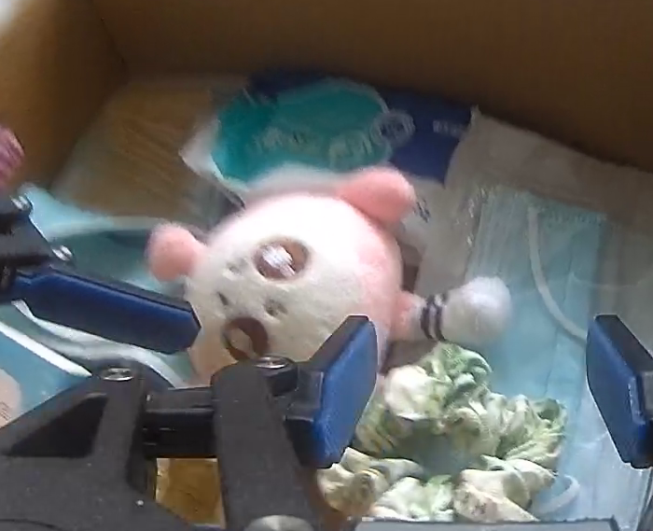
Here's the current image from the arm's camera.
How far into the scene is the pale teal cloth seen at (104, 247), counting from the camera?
34.8cm
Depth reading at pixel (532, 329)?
27.2cm
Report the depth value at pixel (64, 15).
38.4cm
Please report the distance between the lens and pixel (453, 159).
30.7cm
